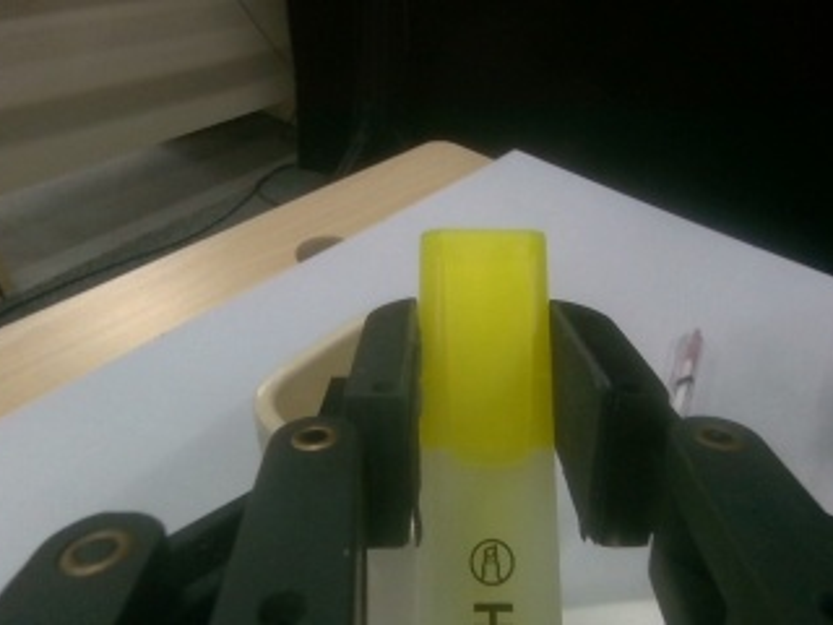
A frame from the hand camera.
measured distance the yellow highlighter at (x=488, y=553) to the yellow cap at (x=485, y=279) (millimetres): 40
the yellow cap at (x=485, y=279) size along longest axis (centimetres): 3.5
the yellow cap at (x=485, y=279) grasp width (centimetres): 2.0
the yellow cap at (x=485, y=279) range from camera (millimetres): 88
